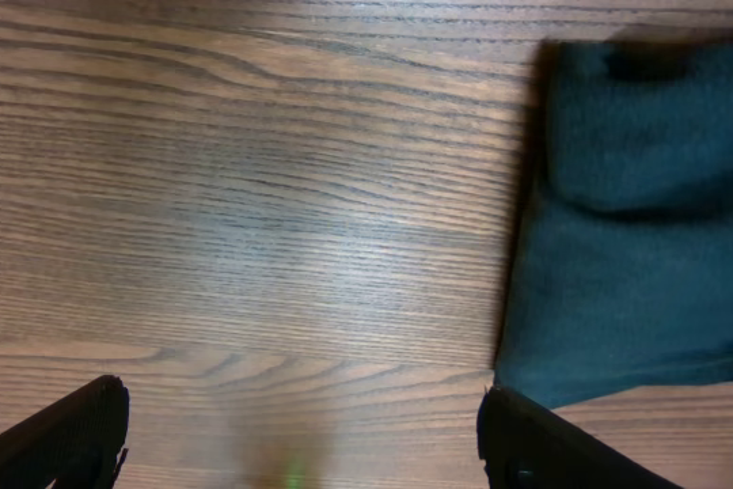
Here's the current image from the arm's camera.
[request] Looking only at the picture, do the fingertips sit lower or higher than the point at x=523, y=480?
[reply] Higher
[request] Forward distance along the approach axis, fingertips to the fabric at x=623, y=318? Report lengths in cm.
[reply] 10.4 centimetres
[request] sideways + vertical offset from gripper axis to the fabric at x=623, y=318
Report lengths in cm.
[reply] Right by 15.4 centimetres, then down by 5.2 centimetres
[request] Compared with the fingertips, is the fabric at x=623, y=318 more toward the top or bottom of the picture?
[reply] Top
